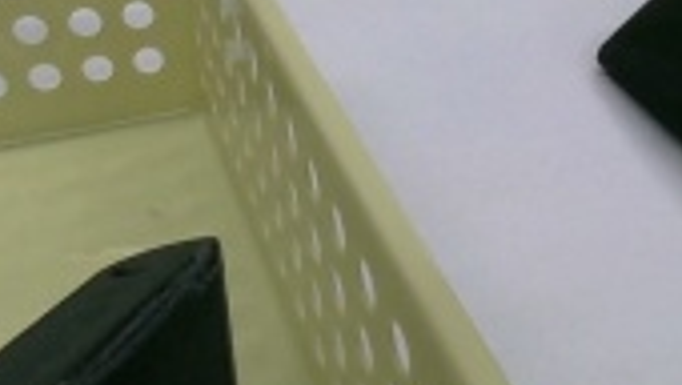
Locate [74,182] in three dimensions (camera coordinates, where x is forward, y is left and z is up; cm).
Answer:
(27.9, 7.7, 0.3)

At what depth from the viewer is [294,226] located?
0.19m

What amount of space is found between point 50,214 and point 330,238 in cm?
12.9

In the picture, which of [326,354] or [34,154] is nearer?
[326,354]

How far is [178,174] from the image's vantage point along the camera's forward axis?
0.28m

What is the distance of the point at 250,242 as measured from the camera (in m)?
0.25

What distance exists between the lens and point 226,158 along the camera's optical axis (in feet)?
0.92

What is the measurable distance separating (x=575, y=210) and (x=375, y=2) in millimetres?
149

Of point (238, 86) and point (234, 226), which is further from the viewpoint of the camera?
point (234, 226)

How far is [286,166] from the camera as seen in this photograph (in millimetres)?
190

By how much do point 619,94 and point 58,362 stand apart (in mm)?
272

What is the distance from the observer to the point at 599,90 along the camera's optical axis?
1.018 feet

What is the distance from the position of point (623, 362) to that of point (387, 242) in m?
0.11

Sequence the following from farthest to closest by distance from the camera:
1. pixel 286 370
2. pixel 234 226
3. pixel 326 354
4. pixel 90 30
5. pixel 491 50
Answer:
pixel 491 50
pixel 90 30
pixel 234 226
pixel 286 370
pixel 326 354

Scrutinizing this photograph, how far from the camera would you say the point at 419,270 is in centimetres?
12.7

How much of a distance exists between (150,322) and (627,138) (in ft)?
0.79

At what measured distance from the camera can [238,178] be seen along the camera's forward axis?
262mm

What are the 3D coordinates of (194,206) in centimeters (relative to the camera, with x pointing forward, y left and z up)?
(26.8, 4.1, -0.4)

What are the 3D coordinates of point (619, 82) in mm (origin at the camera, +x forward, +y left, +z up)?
(301, -100, 40)

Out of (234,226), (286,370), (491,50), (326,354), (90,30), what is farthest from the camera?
(491,50)

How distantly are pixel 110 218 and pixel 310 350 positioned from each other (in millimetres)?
87

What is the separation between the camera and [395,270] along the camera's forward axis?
5.14 inches
